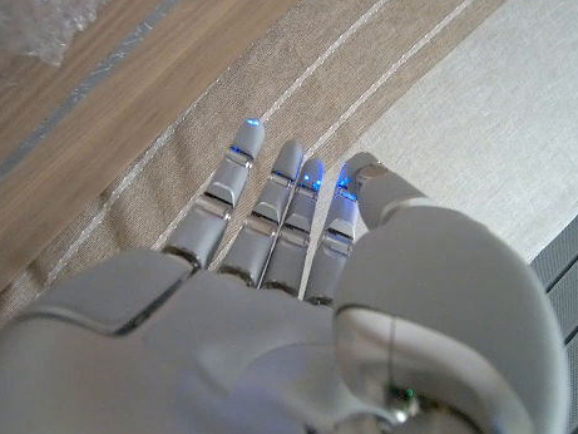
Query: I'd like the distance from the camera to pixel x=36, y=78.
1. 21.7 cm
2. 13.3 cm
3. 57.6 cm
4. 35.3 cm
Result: 1
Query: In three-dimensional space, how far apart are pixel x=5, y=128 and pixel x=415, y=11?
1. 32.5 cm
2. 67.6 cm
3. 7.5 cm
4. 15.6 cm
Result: 2
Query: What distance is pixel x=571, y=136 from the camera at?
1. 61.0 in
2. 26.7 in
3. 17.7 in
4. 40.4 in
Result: 2
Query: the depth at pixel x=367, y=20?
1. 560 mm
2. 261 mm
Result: 1
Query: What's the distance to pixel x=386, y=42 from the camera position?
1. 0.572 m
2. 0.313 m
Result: 1
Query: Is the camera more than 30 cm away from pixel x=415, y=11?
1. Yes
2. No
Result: 1
